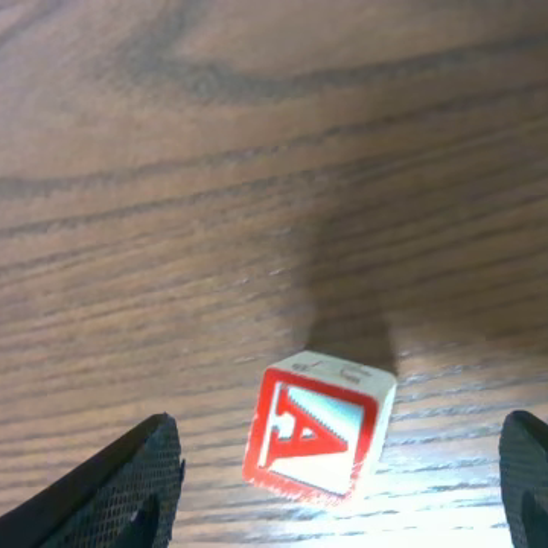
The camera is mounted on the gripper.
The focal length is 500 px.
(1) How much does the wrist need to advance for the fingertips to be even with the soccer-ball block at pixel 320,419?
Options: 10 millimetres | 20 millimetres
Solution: 20 millimetres
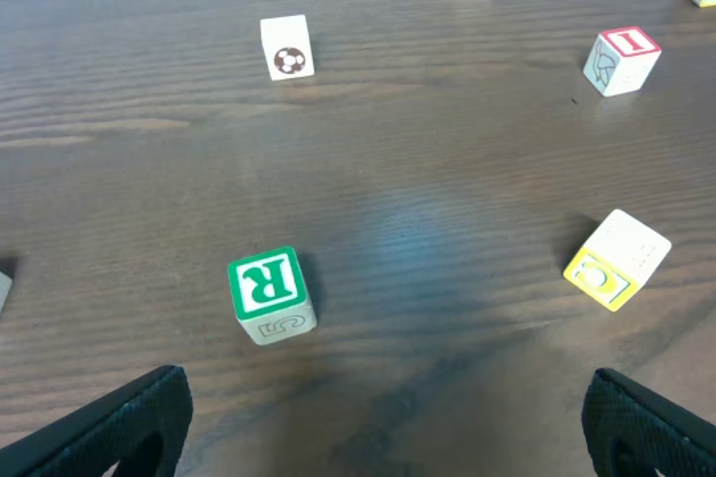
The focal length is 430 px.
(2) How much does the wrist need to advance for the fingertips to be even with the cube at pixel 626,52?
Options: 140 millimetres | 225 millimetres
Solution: 225 millimetres
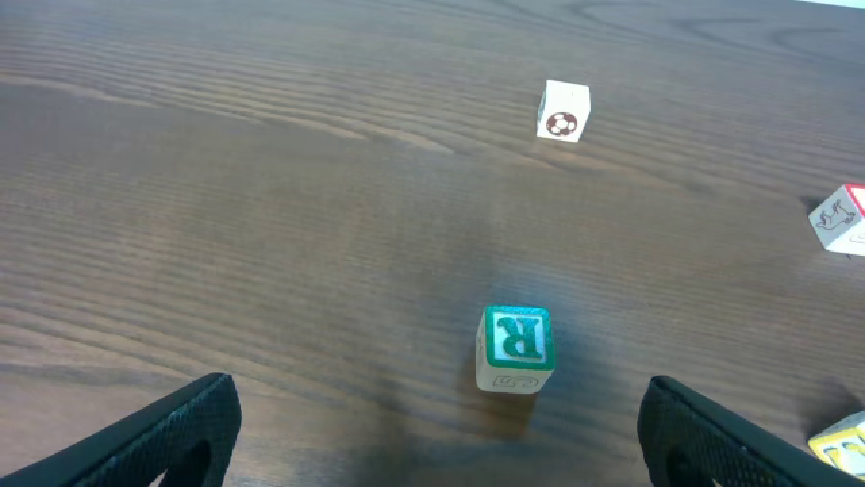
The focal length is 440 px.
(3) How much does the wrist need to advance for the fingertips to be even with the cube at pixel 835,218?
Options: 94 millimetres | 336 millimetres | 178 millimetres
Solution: 178 millimetres
